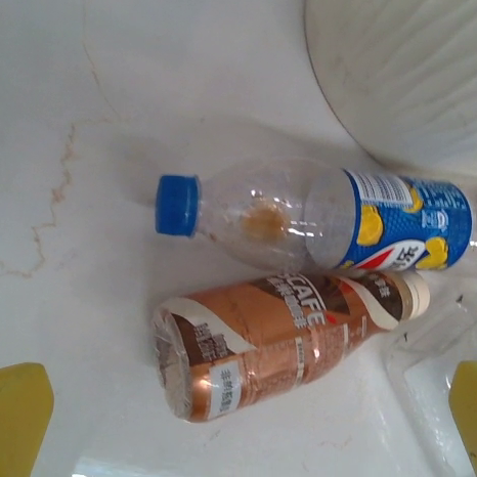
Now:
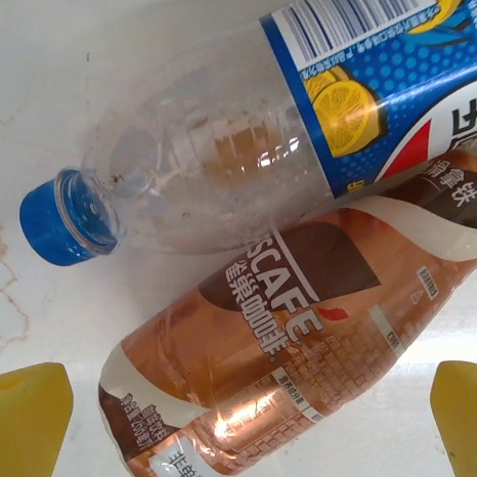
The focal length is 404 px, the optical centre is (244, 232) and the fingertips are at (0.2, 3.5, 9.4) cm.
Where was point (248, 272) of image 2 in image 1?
[286, 283]
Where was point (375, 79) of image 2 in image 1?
[386, 219]
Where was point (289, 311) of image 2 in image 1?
[311, 309]
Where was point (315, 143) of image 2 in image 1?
[354, 232]
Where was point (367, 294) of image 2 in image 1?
[345, 317]
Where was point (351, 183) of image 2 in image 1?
[349, 261]
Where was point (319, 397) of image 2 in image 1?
[309, 364]
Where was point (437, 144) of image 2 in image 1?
[388, 261]
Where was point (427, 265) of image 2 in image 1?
[366, 318]
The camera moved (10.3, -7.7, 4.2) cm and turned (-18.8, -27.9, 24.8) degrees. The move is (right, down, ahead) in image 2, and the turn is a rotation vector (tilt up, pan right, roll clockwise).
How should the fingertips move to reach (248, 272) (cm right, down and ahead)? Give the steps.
Match in image 1: (286, 283)
Lens distortion: small
Without the rotation = (286, 283) rotated by (18.8, 27.9, -24.8) degrees = (504, 69)
Parallax in x = 504 − 248 = 256 px
Pixels from centre = 504 − 244 = 260 px
Depth = (focal length × move right − pixels from centre × move ahead) ÷ parallax = (404 × 10.3 − 260 × 4.2) ÷ 256 = (4161.2 − 1092) ÷ 256 = 3069.2 ÷ 256 = 12.0 cm
Right of the camera = (x − centre x) × depth ÷ focal length = (248 − 244) × 12.0 ÷ 404 = 0.1 cm
Down from the camera = (y − centre y) × depth ÷ focal length = (272 − 232) × 12.0 ÷ 404 = 1.2 cm
From the fingertips = (right, down, depth) − fingertips = (0.1, 1.2, 12.0) − (0.2, 3.5, 9.4) = (-0.1, -2.3, 2.6) cm
Would the fingertips close on that exact spot? no
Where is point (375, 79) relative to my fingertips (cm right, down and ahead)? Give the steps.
Match in image 1: (386, 219)
Lens distortion: small
Without the rotation = (386, 219) rotated by (18.8, 27.9, -24.8) degrees = (644, -105)
Parallax in x = 644 − 375 = 269 px
Pixels from centre = 644 − 244 = 400 px
Depth = (focal length × move right − pixels from centre × move ahead) ÷ parallax = (404 × 10.3 − 400 × 4.2) ÷ 269 = (4161.2 − 1680) ÷ 269 = 2481.2 ÷ 269 = 9.2 cm
Right of the camera = (x − centre x) × depth ÷ focal length = (375 − 244) × 9.2 ÷ 404 = 3.0 cm
Down from the camera = (y − centre y) × depth ÷ focal length = (79 − 232) × 9.2 ÷ 404 = -3.5 cm
From the fingertips = (right, down, depth) − fingertips = (3.0, -3.5, 9.2) − (0.2, 3.5, 9.4) = (2.8, -7.0, -0.2) cm
Would the fingertips close on that exact spot? no
